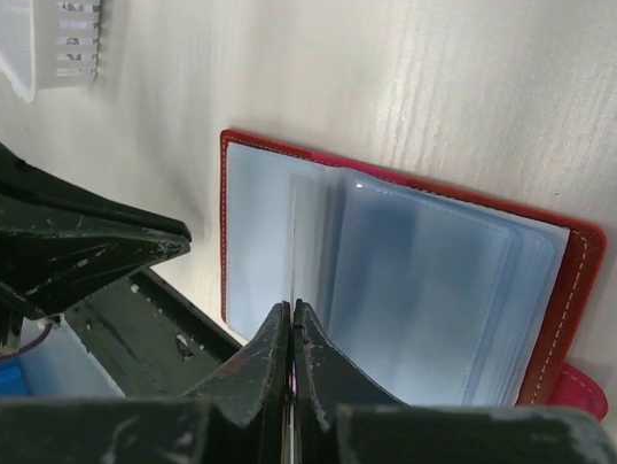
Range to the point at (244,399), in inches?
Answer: 2.9 inches.
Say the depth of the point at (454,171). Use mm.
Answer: 137 millimetres.
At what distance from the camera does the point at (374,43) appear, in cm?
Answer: 14.7 centimetres.
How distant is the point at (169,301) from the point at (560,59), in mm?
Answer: 255 millimetres.
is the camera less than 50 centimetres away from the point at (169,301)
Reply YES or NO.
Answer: YES.
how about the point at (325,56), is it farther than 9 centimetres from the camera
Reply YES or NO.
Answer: YES.
